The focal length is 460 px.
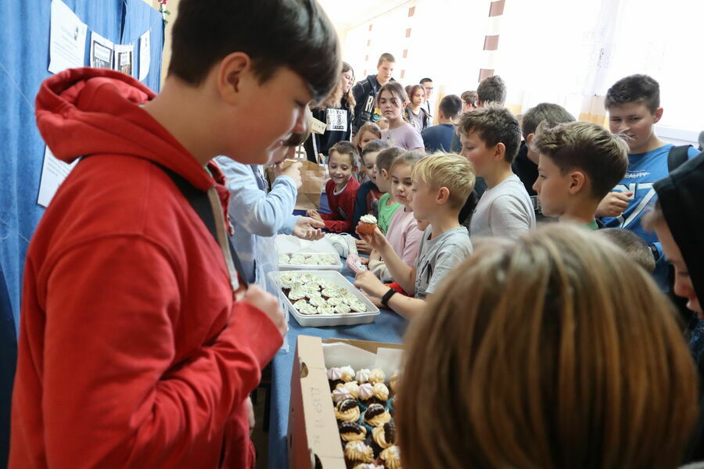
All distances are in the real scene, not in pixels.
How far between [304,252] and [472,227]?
1.04 m

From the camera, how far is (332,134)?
5.07 m

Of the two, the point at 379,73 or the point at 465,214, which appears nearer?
the point at 465,214

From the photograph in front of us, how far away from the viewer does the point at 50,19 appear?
133 cm

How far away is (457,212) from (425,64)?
6845 millimetres

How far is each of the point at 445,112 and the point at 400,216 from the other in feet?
9.04

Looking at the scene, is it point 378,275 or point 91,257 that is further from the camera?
point 378,275

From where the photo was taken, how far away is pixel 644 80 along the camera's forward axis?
230 cm

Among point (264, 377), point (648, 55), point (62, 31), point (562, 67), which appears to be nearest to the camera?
point (62, 31)

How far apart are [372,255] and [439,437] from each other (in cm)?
233

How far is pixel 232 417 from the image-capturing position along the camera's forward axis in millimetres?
871

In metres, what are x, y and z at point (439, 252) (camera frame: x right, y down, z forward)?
(0.36, 0.07, 1.88)

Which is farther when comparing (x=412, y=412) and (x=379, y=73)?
(x=379, y=73)

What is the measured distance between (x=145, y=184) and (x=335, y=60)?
39cm

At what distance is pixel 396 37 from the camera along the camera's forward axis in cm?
1020

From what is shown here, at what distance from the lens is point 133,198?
1.95 ft

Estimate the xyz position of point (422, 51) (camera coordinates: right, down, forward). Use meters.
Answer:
(1.28, -3.35, 8.31)

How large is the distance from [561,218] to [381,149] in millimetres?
1899

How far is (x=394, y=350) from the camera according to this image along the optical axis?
5.16ft

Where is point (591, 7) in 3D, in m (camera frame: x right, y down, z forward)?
(1.89, -1.79, 3.58)

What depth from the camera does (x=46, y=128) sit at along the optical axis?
2.28ft

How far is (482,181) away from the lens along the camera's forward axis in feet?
9.37

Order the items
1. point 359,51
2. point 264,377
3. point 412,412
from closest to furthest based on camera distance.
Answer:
1. point 412,412
2. point 264,377
3. point 359,51
